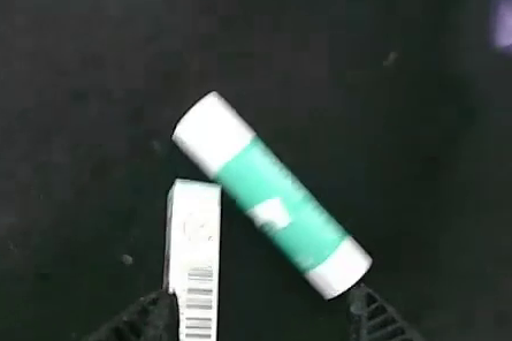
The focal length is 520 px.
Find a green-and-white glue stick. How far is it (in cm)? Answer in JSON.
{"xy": [270, 196], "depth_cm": 17.5}
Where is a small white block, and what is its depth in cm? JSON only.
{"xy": [192, 272], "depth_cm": 16.2}
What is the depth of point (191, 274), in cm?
16.1
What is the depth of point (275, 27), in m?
0.202
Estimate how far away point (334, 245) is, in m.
0.174
